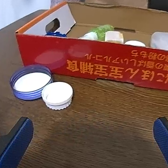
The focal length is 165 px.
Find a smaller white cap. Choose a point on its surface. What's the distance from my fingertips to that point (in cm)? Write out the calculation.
Where the fingertips would meet: pixel (95, 117), depth: about 12.9 cm
Smaller white cap: pixel (57, 95), depth: about 20.4 cm
Forward = object depth - fingertip depth = 20.4 - 12.9 = 7.5 cm
Right of the fingertips: about -4.7 cm
Down from the fingertips: about -0.7 cm
Total distance = sqrt(forward^2 + right^2 + down^2) = sqrt(7.5^2 + (-4.7)^2 + (-0.7)^2) = 8.9 cm
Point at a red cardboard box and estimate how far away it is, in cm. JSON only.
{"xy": [122, 69], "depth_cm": 22.9}
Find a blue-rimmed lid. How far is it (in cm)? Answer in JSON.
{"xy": [31, 82], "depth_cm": 24.4}
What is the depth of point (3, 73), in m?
0.27
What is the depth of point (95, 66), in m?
0.24
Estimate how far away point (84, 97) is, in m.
0.23
